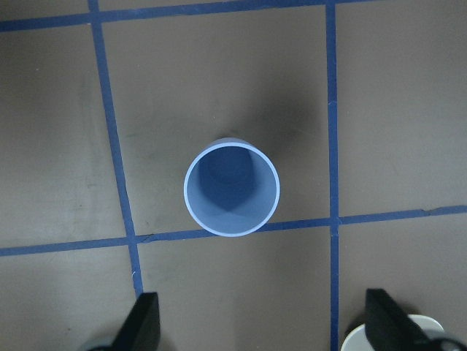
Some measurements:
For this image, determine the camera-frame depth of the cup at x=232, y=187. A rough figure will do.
The depth is 38 cm.
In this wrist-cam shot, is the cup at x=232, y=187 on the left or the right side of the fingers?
Left, as far as I can tell.
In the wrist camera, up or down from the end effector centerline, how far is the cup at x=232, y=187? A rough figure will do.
Roughly 2 cm up.
